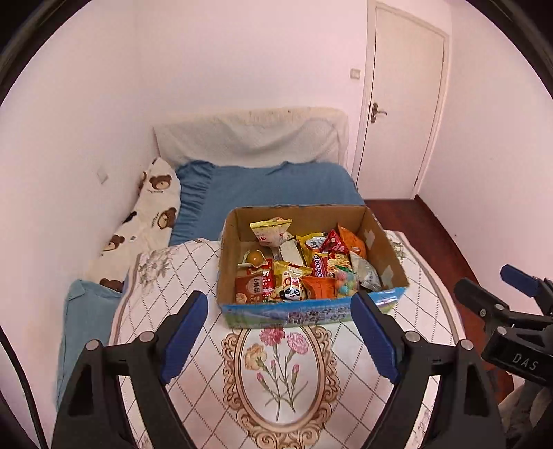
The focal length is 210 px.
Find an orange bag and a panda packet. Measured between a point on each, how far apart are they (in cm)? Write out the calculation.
Orange bag: at (353, 242), depth: about 49.0 cm
Panda packet: at (292, 288), depth: about 40.9 cm
Gap in the image plane: about 17.6 cm
Depth gap = 49.0 - 40.9 = 8.1 cm
Total distance = sqrt(gap in the image plane^2 + depth gap^2) = sqrt(17.6^2 + 8.1^2) = 19.4 cm
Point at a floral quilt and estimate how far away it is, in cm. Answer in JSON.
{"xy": [283, 366], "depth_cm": 33.8}
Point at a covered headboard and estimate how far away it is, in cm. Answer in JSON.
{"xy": [252, 135], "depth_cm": 149.4}
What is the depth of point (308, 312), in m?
0.330
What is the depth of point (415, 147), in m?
1.704
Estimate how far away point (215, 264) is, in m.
0.493
